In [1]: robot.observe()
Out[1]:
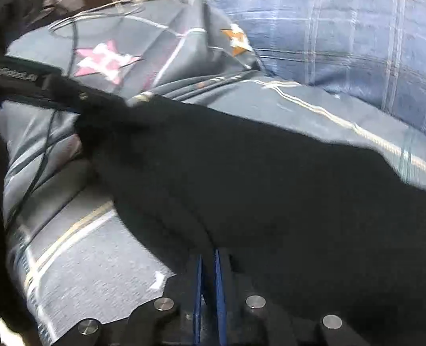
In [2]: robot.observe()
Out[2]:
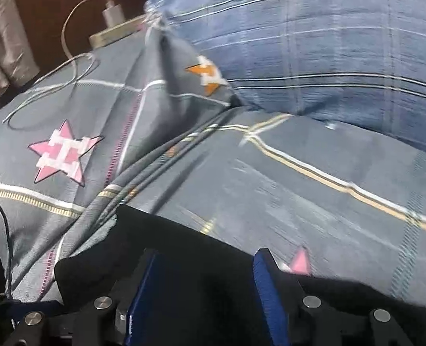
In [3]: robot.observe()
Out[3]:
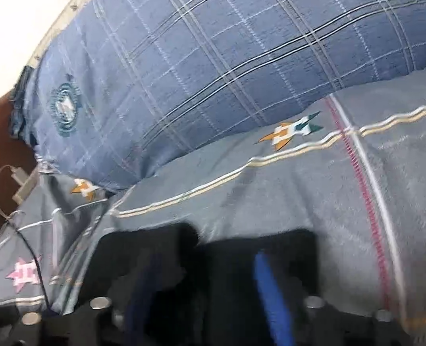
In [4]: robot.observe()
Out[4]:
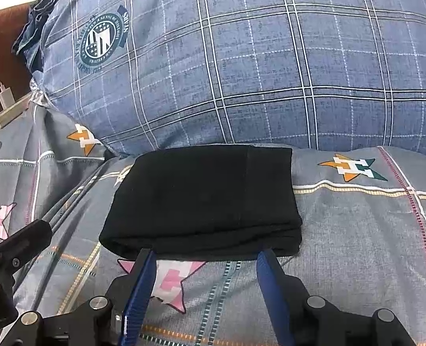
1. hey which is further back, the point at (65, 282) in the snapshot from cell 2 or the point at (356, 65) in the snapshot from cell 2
The point at (356, 65) in the snapshot from cell 2
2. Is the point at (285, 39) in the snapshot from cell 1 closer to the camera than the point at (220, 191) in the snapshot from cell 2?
No
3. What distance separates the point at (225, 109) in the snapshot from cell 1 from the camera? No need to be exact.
About 30 centimetres
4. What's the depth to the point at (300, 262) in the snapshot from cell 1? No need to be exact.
About 11 centimetres
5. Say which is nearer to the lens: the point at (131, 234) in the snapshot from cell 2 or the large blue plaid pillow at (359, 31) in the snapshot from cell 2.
The point at (131, 234) in the snapshot from cell 2
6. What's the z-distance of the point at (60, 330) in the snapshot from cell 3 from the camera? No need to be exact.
About 6 centimetres
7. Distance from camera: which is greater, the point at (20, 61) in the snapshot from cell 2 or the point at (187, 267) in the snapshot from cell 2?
The point at (20, 61) in the snapshot from cell 2
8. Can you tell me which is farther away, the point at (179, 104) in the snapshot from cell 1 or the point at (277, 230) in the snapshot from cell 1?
The point at (179, 104) in the snapshot from cell 1
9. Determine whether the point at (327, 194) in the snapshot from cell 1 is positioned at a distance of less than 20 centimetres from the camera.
Yes
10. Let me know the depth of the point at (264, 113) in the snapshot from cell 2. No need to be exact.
About 40 centimetres
